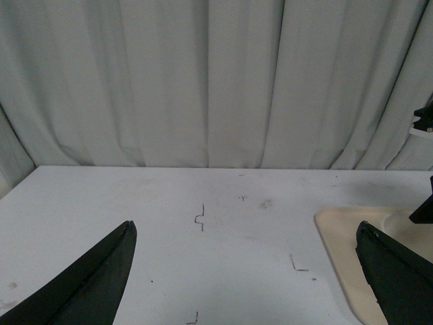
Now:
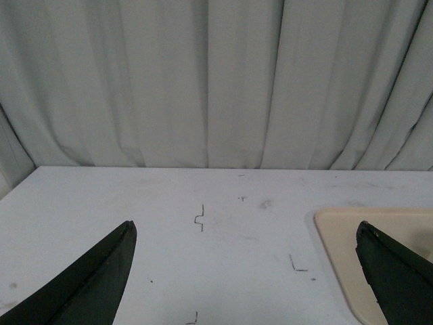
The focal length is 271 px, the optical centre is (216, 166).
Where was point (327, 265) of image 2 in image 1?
[327, 264]
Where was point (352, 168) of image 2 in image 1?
[353, 167]
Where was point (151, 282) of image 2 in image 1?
[152, 282]
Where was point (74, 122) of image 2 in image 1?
[74, 121]
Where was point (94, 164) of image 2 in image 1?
[94, 164]
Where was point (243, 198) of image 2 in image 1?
[243, 197]
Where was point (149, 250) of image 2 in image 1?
[149, 249]
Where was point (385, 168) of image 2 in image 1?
[385, 168]
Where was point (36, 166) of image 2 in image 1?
[36, 165]
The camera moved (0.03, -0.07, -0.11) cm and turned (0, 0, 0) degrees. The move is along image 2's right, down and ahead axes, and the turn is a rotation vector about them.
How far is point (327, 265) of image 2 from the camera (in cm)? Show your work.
Match in image 1: (327, 264)
Lens distortion: small
Without the rotation = (327, 264) rotated by (0, 0, 0) degrees = (327, 264)
Disparity in y = 264 - 265 = -1 px, too small to triangulate
Depth by eye ≈ 39.2 cm
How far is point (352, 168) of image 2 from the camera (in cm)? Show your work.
Match in image 1: (353, 167)
Lens distortion: small
Without the rotation = (353, 167) rotated by (0, 0, 0) degrees = (353, 167)
Disparity in x = 353 - 352 = 1 px, too small to triangulate
Depth by eye ≈ 61.2 cm
